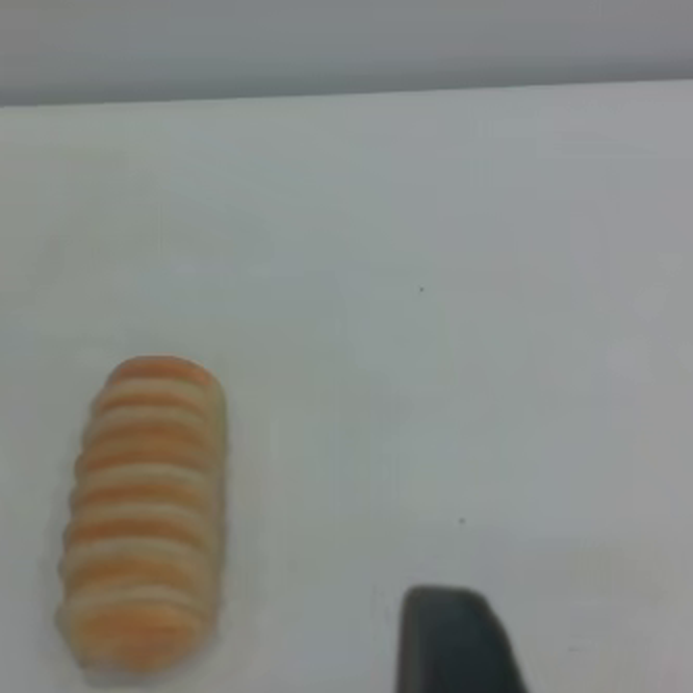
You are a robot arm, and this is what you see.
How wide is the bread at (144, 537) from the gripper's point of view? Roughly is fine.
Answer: It's about 0.06 m across.
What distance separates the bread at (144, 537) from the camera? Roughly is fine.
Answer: Depth: 0.49 m.
